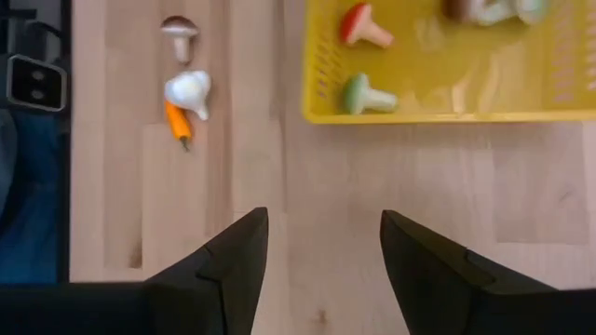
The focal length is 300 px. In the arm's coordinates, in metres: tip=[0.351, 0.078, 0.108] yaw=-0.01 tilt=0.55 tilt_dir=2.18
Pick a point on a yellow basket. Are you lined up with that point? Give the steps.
Yellow basket: at (438, 117)
Spot straight below the gripper: (368, 208)
Offset right in the picture ≈ 0.042 m
Offset up in the picture ≈ 0.048 m
Picture right, in the arm's axes = (cos(yaw), sin(yaw)) = (cos(-0.01), sin(-0.01)) = (1.000, -0.010)
Picture up, in the arm's axes = (-sin(yaw), cos(yaw)) = (0.010, 1.000)
Move = offset right · picture right + offset up · picture up = 0.042 · (1.000, -0.010) + 0.048 · (0.010, 1.000) = (0.042, 0.048) m
New position = tip + move = (0.351, 0.078) + (0.042, 0.048) = (0.393, 0.126) m
Length of the move = √(0.042² + 0.048²) = 0.064 m
Lined up (within 0.02 m)? 0.064 ≥ 0.02, so no
